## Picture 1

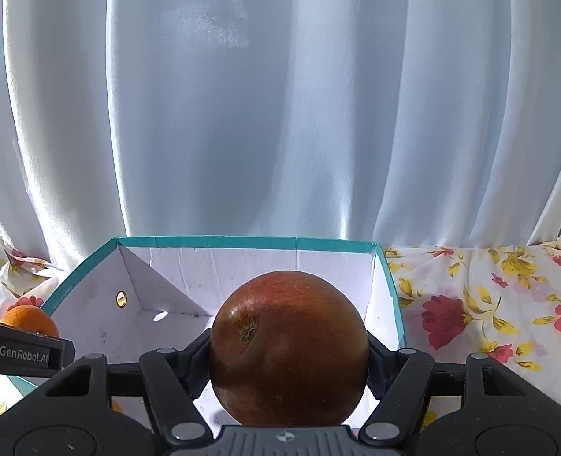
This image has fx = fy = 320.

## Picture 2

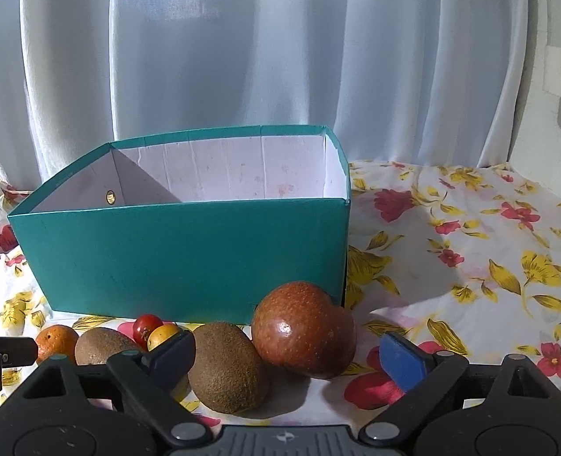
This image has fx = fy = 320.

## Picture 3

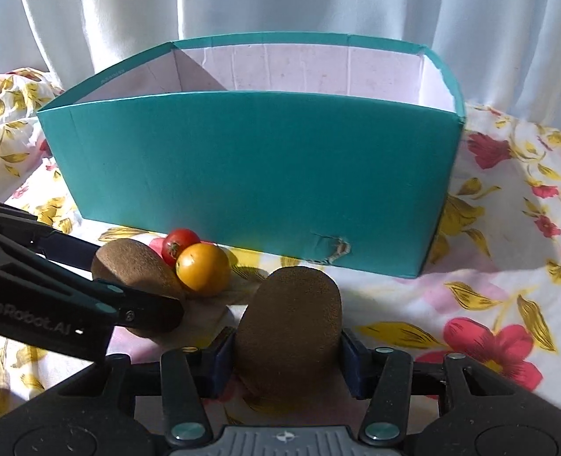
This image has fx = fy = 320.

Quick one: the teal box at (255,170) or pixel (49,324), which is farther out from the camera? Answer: the teal box at (255,170)
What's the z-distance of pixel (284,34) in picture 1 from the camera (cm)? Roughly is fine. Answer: around 33 cm
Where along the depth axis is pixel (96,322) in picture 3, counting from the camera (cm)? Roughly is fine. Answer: around 9 cm
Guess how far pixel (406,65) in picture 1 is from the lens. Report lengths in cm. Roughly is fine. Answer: around 34 cm
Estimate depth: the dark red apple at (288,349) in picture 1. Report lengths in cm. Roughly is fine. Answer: around 9 cm
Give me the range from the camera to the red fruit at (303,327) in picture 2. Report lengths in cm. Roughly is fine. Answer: around 18 cm
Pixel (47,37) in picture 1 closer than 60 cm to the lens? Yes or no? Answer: yes
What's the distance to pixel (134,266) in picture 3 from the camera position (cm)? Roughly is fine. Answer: around 17 cm
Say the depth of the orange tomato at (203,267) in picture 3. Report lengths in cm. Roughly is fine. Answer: around 18 cm
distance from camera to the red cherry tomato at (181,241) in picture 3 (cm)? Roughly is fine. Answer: around 20 cm
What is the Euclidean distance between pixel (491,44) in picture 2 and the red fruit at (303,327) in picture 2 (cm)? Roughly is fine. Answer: around 60 cm
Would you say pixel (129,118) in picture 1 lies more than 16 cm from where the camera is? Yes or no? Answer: yes
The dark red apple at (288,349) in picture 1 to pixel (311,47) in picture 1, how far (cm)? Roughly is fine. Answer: around 34 cm
